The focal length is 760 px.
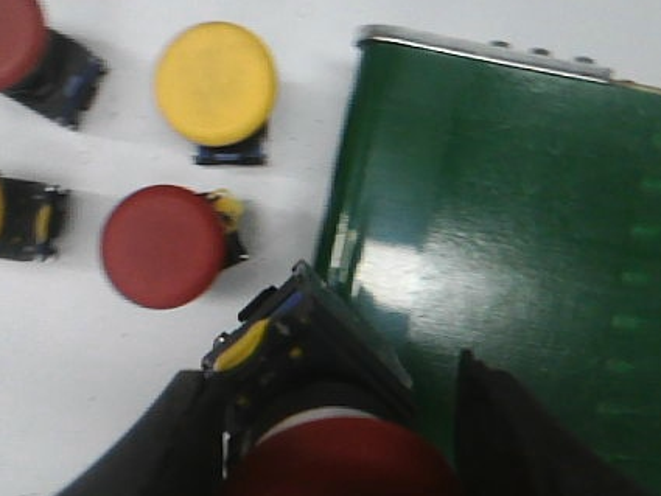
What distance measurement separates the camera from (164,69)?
0.234 meters

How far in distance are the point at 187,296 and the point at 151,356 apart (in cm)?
8.2

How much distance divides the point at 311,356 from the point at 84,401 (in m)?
0.190

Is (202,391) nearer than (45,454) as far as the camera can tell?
Yes

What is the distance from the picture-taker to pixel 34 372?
0.305 meters

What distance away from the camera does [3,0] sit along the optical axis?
232 millimetres

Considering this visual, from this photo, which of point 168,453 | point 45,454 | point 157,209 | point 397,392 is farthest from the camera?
point 45,454

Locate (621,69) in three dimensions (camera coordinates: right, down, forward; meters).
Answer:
(0.118, -0.073, 0.311)

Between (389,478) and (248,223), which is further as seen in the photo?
(248,223)

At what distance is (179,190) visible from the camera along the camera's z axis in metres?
0.235

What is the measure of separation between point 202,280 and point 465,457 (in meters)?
0.130

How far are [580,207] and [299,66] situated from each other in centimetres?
12.8

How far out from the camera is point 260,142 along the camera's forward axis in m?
0.281

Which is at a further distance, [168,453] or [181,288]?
[181,288]

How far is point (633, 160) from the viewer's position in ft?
0.797

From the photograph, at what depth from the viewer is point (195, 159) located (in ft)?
0.950

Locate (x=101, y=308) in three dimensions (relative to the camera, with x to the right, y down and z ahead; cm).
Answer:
(-9.1, 2.4, 30.6)

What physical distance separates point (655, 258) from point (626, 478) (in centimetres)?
17.2

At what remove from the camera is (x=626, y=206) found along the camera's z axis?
0.243 metres

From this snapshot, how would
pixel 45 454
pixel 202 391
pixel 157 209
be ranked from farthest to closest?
pixel 45 454 → pixel 157 209 → pixel 202 391

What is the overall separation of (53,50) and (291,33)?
0.304 ft

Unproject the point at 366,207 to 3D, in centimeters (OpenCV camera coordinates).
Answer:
(1.1, -1.3, 24.0)

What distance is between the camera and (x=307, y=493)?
104mm
